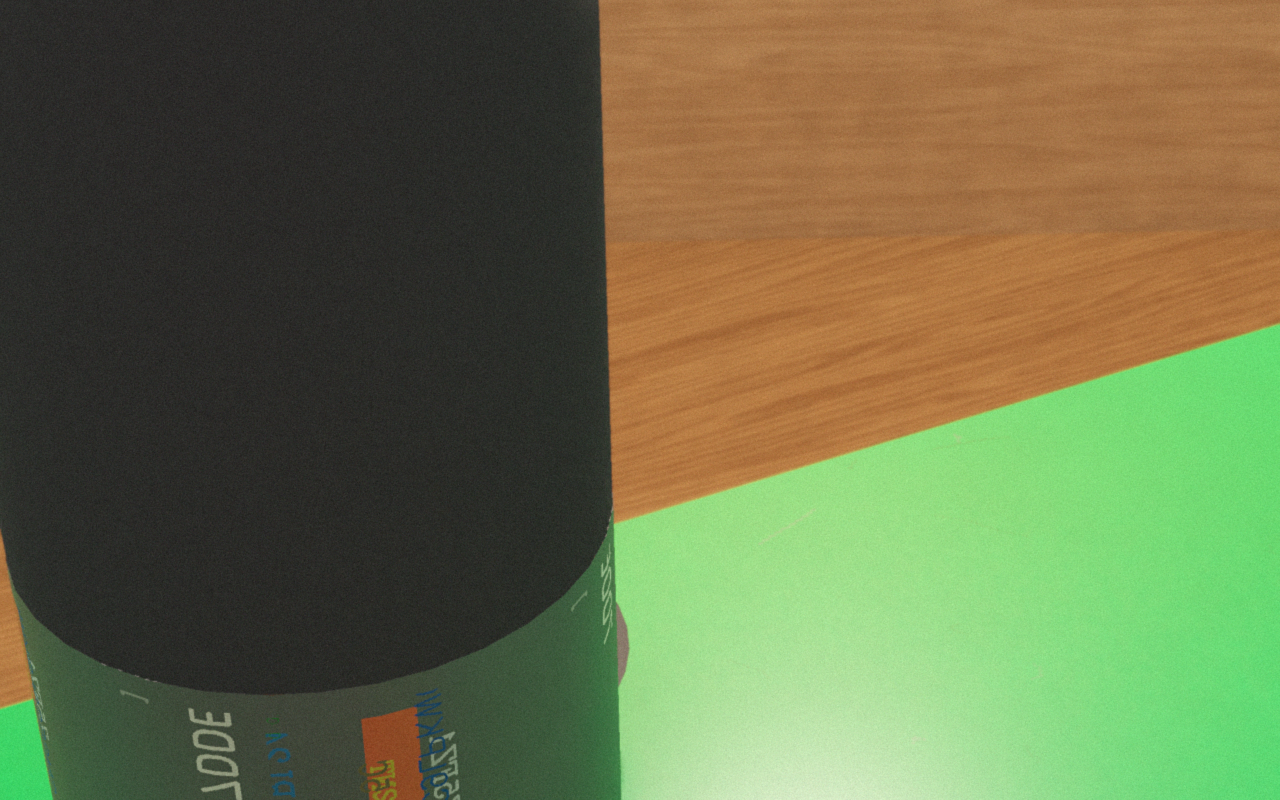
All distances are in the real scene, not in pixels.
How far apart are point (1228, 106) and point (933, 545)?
2.046 m

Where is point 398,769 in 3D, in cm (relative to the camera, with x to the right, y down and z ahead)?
(-3.3, 5.0, 32.1)

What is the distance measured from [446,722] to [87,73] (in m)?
0.102

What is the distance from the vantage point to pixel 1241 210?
102.57 inches

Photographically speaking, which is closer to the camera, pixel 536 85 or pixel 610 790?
pixel 536 85

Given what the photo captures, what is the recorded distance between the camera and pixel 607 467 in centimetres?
33.7

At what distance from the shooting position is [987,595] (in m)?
0.582

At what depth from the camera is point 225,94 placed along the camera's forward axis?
0.881 ft

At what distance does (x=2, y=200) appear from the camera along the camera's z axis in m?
0.282

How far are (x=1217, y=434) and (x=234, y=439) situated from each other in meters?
0.407

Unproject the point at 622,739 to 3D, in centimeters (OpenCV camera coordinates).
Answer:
(-0.4, 7.7, 53.8)

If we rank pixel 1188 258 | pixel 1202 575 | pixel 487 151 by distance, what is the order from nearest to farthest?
pixel 487 151, pixel 1202 575, pixel 1188 258

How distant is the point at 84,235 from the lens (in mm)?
277

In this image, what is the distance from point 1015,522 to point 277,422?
0.350 meters

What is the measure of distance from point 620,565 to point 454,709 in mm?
275

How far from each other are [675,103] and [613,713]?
2.200 metres

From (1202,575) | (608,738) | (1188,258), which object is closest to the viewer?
(608,738)

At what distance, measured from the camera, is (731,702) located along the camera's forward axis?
549 mm

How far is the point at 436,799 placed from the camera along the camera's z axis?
1.070 ft

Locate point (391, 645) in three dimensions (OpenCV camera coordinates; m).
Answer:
(-0.032, 0.032, 0.310)

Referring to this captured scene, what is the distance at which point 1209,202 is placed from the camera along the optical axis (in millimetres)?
2600

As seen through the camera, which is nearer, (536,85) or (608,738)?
(536,85)

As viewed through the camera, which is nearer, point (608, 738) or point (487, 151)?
point (487, 151)
